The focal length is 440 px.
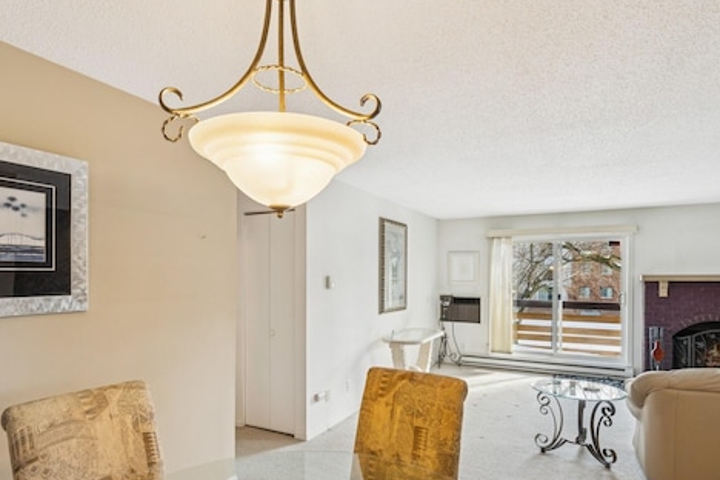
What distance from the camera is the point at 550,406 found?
14.4 ft

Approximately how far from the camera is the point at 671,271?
562 centimetres

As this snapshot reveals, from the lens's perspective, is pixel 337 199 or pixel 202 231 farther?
pixel 337 199

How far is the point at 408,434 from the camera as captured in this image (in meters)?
1.86

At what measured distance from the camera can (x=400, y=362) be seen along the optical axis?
187 inches

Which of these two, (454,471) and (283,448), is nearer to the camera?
(454,471)

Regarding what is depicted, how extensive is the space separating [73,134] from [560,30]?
2.13 m

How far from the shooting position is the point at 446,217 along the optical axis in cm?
689

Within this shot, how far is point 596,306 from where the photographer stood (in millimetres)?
6157

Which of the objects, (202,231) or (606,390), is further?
(606,390)

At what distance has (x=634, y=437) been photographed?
3520mm

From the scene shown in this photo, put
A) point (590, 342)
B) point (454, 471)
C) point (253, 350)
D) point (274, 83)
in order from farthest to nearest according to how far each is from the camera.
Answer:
point (590, 342), point (253, 350), point (274, 83), point (454, 471)

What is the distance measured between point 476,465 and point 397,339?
166 cm

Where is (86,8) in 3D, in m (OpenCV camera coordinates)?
(-0.96, -0.81, 1.59)

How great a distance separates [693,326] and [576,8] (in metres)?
5.39

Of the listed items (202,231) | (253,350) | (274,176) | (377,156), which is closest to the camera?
(274,176)

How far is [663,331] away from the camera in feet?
18.0

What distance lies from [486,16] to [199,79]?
1.31 m

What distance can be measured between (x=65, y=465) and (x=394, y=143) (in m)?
2.52

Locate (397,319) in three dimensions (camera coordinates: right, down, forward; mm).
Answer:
(476, 1008, 5532)

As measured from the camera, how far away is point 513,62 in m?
1.97

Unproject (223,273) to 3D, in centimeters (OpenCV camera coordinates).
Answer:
(-88, 22, 283)

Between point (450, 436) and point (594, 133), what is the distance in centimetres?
215
